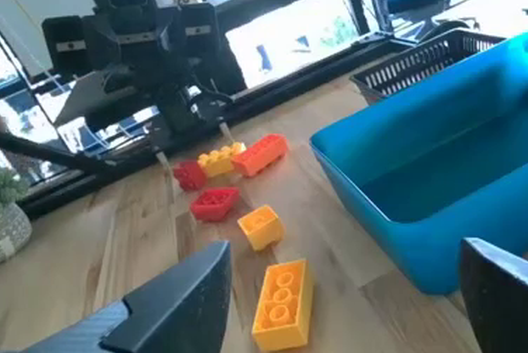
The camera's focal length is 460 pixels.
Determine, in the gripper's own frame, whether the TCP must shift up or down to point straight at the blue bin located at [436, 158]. down
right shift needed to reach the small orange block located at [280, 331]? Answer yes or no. No.
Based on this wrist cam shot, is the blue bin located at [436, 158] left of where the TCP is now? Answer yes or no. No.
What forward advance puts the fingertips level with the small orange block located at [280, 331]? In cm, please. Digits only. 14.5
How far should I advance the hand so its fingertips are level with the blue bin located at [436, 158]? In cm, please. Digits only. 32.6
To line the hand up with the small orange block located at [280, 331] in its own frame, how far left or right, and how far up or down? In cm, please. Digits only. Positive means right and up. [-2.7, -13.8]
